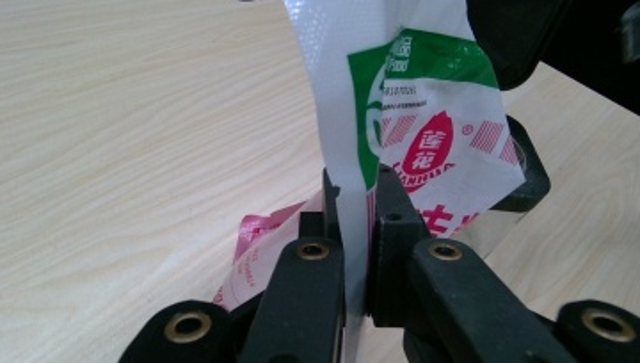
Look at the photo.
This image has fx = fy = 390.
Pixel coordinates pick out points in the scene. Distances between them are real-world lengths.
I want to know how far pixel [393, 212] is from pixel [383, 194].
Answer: about 0.9 centimeters
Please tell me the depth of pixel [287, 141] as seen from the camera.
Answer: about 32.1 centimeters
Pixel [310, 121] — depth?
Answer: about 34.3 centimeters
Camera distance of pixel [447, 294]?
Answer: about 6.2 centimeters
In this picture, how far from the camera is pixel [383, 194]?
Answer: about 9.3 centimeters
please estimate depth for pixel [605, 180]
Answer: about 35.5 centimeters
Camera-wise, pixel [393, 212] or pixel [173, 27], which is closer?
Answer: pixel [393, 212]
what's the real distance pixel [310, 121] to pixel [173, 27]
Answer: about 19.2 centimeters
